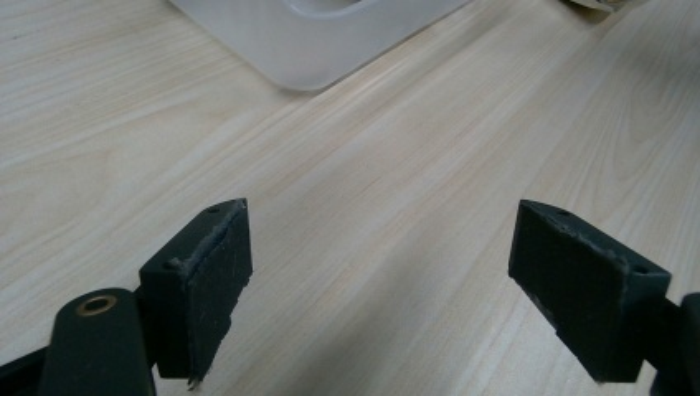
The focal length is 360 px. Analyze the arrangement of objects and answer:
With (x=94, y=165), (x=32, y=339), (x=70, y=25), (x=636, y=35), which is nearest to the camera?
(x=32, y=339)

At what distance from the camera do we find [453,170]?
0.601 feet

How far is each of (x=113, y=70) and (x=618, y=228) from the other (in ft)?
0.883

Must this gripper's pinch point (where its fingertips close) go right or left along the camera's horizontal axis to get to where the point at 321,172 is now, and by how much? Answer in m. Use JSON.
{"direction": "left", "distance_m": 0.023}

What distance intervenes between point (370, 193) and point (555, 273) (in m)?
0.096

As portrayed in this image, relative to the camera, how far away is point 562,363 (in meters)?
0.138

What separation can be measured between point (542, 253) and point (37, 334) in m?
0.151

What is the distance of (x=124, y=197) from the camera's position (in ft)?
0.472

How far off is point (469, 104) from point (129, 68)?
0.187m

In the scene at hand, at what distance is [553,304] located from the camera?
80 millimetres

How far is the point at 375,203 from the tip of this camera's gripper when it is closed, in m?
0.051

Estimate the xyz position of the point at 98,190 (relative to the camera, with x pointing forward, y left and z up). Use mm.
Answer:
(143, 102, 3)

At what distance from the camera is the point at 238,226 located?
0.082 m

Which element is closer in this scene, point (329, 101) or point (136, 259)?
point (136, 259)

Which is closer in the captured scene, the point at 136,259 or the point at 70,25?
the point at 136,259

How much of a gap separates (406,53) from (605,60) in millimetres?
166

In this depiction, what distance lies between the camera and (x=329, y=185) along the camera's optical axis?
16.5 cm

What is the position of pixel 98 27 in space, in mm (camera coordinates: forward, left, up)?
(193, 137, 93)

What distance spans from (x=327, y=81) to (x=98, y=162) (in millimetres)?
113

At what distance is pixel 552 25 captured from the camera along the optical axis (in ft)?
0.948

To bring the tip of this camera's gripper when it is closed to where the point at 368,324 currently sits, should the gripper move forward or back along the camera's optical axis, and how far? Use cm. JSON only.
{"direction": "forward", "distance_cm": 2.0}

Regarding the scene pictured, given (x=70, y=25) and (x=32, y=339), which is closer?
(x=32, y=339)

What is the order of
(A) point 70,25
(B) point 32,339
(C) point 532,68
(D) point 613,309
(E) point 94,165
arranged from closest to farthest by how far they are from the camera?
(D) point 613,309 < (B) point 32,339 < (E) point 94,165 < (A) point 70,25 < (C) point 532,68

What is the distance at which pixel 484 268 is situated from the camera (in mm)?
156

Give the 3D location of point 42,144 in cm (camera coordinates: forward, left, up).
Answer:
(15.0, 13.0, 2.3)

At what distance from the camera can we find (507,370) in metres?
0.133

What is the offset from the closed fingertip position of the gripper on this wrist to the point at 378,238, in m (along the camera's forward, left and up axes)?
(0.041, -0.003, -0.010)
